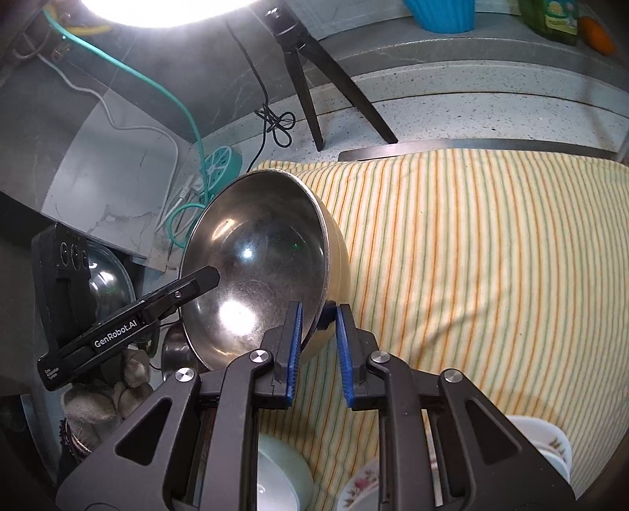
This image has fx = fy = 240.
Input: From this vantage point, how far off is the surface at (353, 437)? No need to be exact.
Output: ~6 in
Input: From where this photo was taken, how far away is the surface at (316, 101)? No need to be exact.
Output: ~13 in
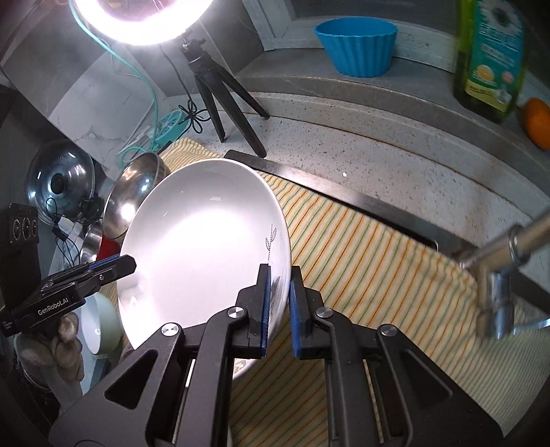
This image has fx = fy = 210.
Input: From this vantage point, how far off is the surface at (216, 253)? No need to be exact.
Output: ~6 in
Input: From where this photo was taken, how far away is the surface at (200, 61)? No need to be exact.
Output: ~8 in
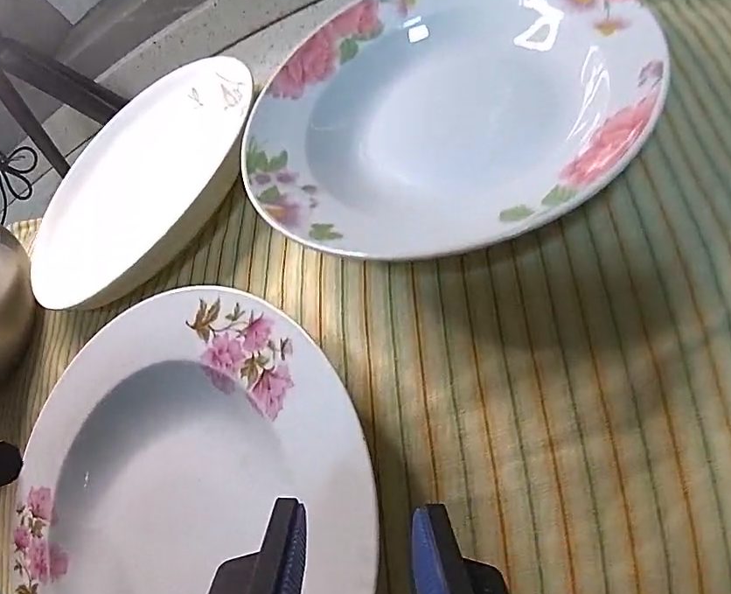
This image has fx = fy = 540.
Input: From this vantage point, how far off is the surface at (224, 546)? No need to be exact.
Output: ~7 in
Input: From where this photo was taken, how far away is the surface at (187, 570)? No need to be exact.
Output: ~7 in
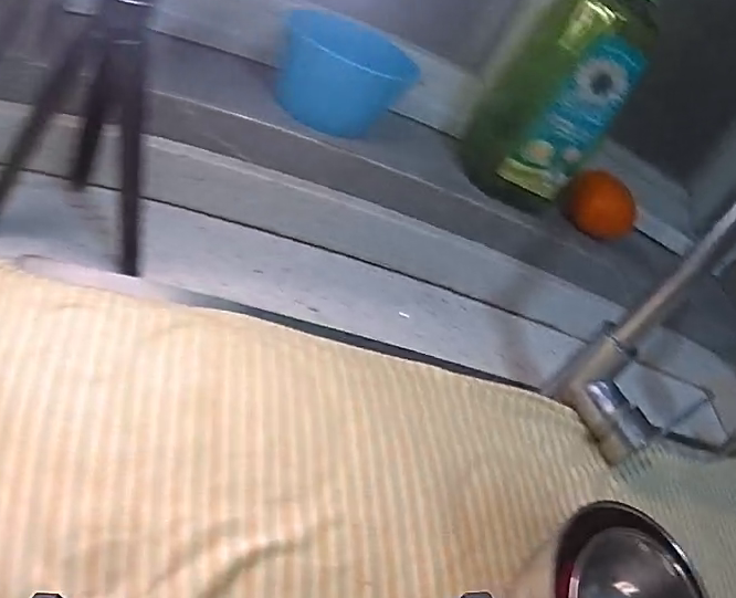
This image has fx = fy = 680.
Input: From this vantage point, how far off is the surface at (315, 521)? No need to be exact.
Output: ~13 in
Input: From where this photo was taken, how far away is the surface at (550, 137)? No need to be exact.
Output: ~21 in
